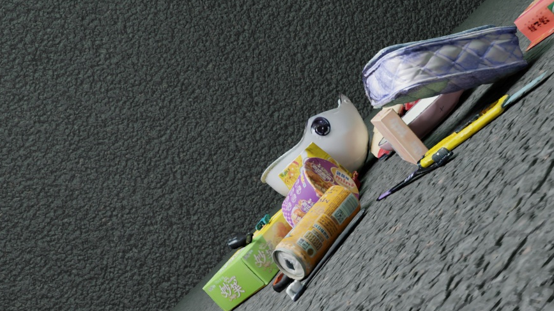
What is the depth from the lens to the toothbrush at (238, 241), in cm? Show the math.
Edge pixels: (227, 244), (253, 235)
Actual size across the line of sight ≈ 5.1 cm
Size in the image = √((253 - 227)² + (244 - 235)²) = 28 px
Focal length ≈ 590 px
Distance from the camera = focal length × actual size / size in the image = 590 × 5.1 / 28 = 107.5 cm
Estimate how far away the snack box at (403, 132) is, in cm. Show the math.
Edge pixels: (377, 113), (421, 159)
Actual size across the line of sight ≈ 9.3 cm
Size in the image = √((421 - 377)² + (159 - 113)²) = 64 px
Distance from the camera = focal length × actual size / size in the image = 590 × 9.3 / 64 = 85.7 cm
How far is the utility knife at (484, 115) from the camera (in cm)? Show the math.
Edge pixels: (418, 165), (548, 71)
Actual size across the line of sight ≈ 19.0 cm
Size in the image = √((548 - 418)² + (165 - 71)²) = 160 px
Distance from the camera = focal length × actual size / size in the image = 590 × 19.0 / 160 = 70.1 cm
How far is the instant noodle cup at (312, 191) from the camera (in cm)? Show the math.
Edge pixels: (282, 211), (351, 175)
Actual size across the line of sight ≈ 13.1 cm
Size in the image = √((351 - 282)² + (211 - 175)²) = 78 px
Distance from the camera = focal length × actual size / size in the image = 590 × 13.1 / 78 = 99.1 cm
